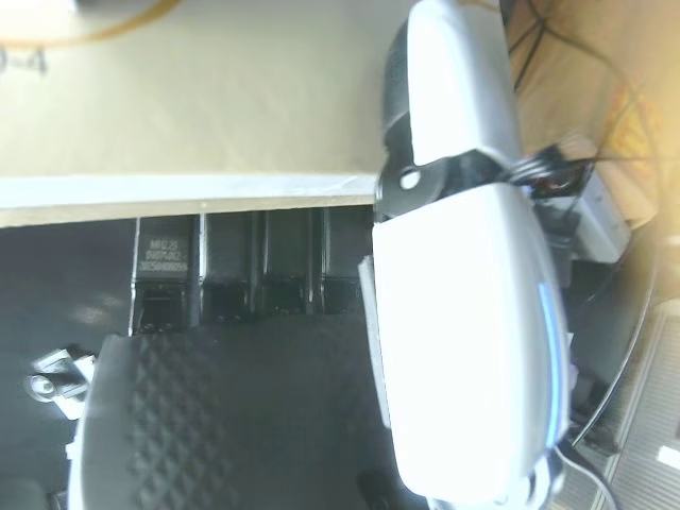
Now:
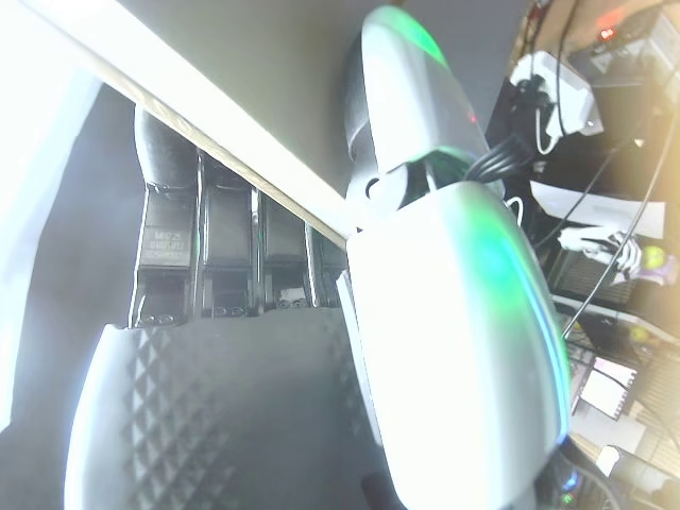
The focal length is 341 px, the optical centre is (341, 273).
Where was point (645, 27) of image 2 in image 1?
[572, 180]
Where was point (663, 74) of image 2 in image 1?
[590, 231]
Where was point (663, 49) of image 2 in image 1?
[591, 207]
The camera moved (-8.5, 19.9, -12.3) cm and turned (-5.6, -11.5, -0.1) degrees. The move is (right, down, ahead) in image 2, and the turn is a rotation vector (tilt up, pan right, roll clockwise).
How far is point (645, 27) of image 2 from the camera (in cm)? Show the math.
In image 1: (572, 180)
Lens distortion: too large to triangulate
Estimated depth: about 42.7 cm
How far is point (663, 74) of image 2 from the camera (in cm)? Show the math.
In image 1: (590, 231)
Lens distortion: too large to triangulate
Estimated depth: about 45.0 cm
